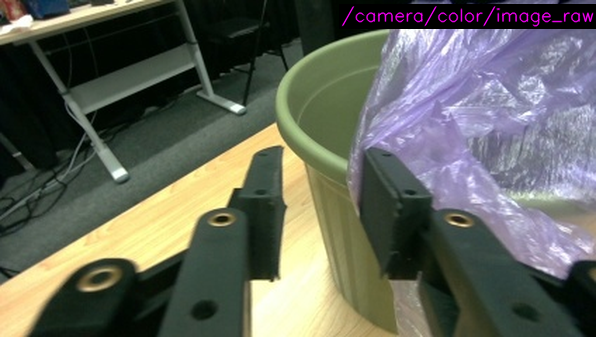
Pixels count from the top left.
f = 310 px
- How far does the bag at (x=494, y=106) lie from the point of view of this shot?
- From the lens, the bag at (x=494, y=106) is about 5.2 in away.
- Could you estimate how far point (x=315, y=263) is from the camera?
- Point (x=315, y=263) appears at a camera distance of 12.9 in.
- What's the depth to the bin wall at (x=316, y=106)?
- The distance from the camera to the bin wall at (x=316, y=106) comes out to 10.4 in.
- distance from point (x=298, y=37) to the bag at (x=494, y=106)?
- The distance from point (x=298, y=37) to the bag at (x=494, y=106) is 107.7 in.
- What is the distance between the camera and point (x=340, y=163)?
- Point (x=340, y=163) lies at roughly 5.6 in from the camera.
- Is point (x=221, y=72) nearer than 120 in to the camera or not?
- yes
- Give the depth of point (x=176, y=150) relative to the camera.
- The distance from the camera to point (x=176, y=150) comes out to 66.9 in.
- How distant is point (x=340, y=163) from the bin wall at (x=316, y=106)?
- The actual distance between the bin wall at (x=316, y=106) and point (x=340, y=163) is close to 5.2 in.
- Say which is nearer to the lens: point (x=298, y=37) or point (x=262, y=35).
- In the comparison between point (x=298, y=37) and point (x=262, y=35), the closer to the camera is point (x=262, y=35).
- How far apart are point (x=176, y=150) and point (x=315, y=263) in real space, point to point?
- Measured in 3D, the distance from point (x=176, y=150) to point (x=315, y=263) is 61.1 in.
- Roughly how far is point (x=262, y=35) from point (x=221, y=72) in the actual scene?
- The vector from point (x=262, y=35) to point (x=221, y=72) has a length of 16.3 in.
